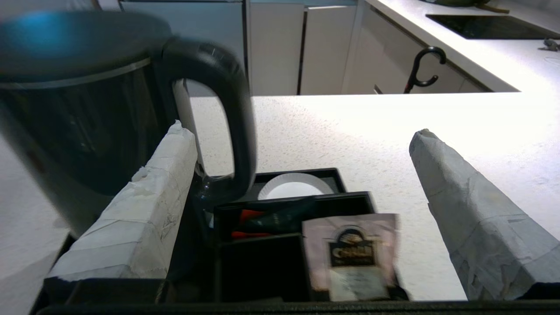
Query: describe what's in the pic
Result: A gripper with two pale, tape-wrapped fingers is over a pale speckled counter, with a dark kettle-like jug and a black compartment tray in front of it and cabinets and a dark cooktop behind.
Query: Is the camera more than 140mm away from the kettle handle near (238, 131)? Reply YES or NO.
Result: YES
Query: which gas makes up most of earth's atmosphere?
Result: Nitrogen
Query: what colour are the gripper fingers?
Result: They're wrapped in something off-white or light grey.
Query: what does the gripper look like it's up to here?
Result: It seems to be reaching toward the tray of items on the counter, though it's not clear which one it's after.
